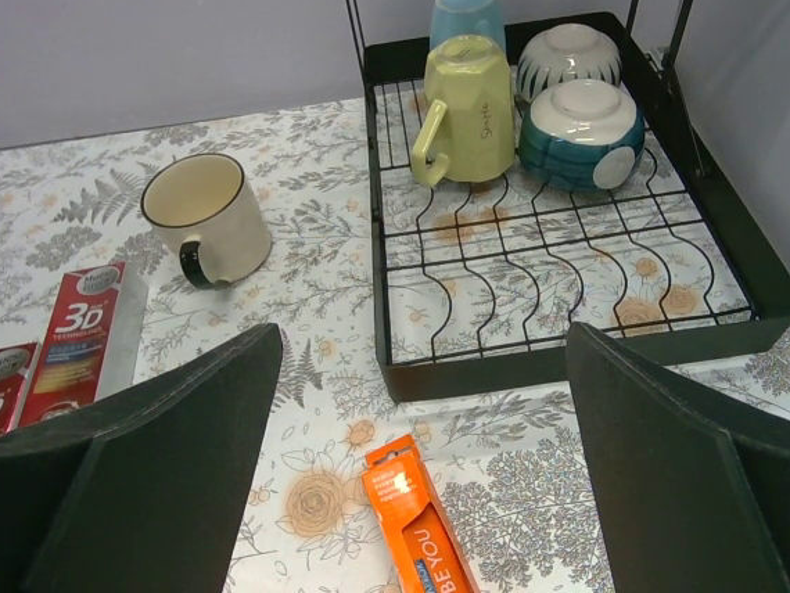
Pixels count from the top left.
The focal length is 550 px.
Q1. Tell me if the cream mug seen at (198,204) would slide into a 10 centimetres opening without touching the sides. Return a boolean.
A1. true

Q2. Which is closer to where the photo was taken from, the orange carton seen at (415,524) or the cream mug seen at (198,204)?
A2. the orange carton

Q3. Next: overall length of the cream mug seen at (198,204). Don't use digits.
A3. twelve centimetres

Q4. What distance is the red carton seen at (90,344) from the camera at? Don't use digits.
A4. forty-three centimetres

